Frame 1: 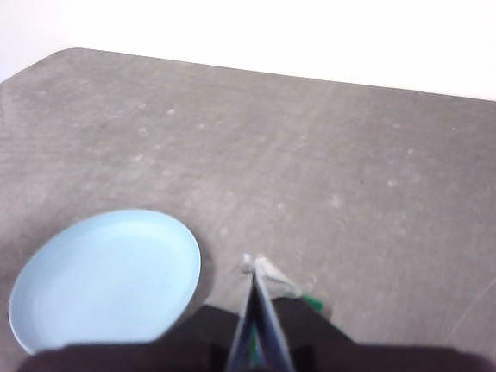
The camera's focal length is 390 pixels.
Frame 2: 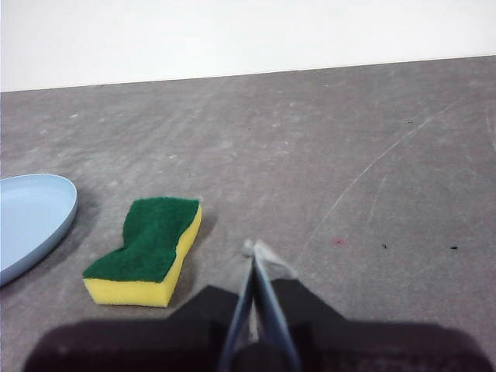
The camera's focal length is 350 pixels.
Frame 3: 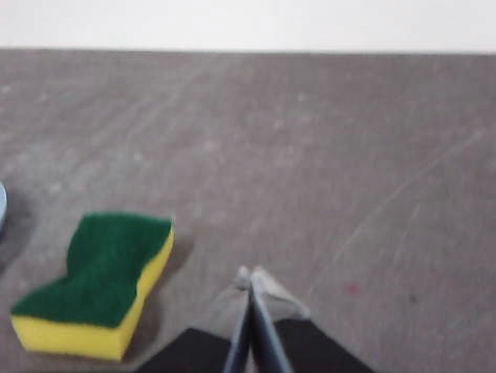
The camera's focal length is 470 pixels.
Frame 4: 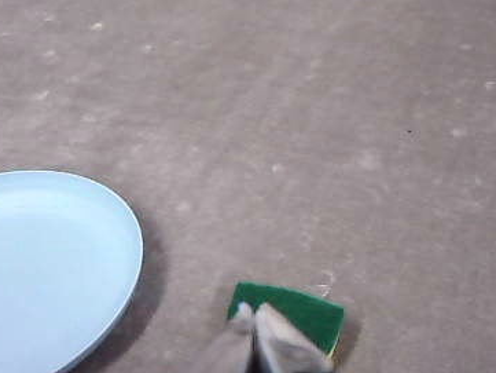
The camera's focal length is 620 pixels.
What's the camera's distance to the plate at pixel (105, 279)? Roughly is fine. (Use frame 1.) 442 millimetres.
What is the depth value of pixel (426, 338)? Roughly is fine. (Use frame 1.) 370 millimetres.
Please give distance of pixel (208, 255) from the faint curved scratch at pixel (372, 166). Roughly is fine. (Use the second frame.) 212 millimetres.
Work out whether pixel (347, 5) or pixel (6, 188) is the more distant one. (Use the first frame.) Pixel (347, 5).
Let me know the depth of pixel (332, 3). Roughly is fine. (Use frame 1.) 691 millimetres.
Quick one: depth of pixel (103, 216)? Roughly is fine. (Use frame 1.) 497 millimetres.
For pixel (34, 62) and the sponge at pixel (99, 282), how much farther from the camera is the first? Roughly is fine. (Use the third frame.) 506 millimetres.
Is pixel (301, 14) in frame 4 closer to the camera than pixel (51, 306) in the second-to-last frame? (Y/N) N.
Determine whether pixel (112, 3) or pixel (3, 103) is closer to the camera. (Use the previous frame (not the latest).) Pixel (3, 103).
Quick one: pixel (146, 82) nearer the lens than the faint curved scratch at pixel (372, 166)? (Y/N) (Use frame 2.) N.
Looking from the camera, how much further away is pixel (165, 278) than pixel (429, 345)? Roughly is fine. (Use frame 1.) 74 millimetres.
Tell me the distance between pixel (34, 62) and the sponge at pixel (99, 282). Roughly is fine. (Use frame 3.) 627 millimetres.
